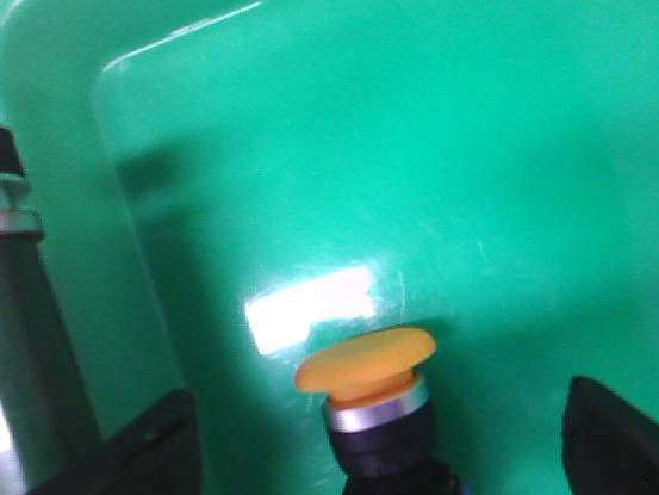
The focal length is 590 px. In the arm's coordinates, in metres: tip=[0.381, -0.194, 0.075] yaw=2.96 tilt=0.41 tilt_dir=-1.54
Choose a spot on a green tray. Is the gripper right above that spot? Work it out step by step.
Green tray: pixel (274, 178)
Going straight down, the gripper lands at: (402, 401)
Error right in the picture ~ -0.040 m
Error up in the picture ~ 0.064 m
Picture right, in the arm's axes = (cos(yaw), sin(yaw)) = (cos(2.96), sin(2.96)) = (-0.984, 0.181)
Picture up, in the arm's axes = (-sin(yaw), cos(yaw)) = (-0.181, -0.984)
Move = error right * picture right + error up * picture up = -0.040 * (-0.984, 0.181) + 0.064 * (-0.181, -0.984) = (0.028, -0.070) m
New position = tip + move = (0.381, -0.194) + (0.028, -0.070) = (0.409, -0.264) m
Distance to move = sqrt(0.028**2 + (-0.070)**2) = 0.075 m
Lined up (within 0.02 m)? 0.075 >= 0.02, so no
